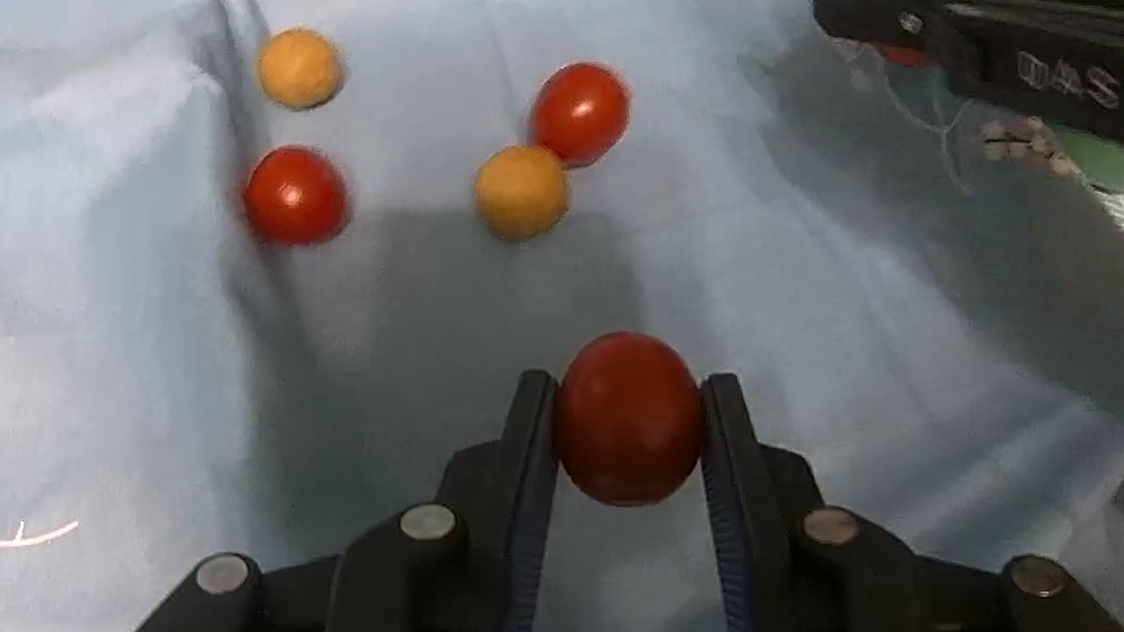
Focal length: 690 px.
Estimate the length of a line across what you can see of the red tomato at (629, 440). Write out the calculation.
True span ≈ 2.9 cm
Edge pixels: (629, 332), (629, 504)
Span in pixels = 504 - 332 = 172 px
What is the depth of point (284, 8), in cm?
21.3
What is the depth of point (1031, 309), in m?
0.215
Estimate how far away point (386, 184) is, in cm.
19.5
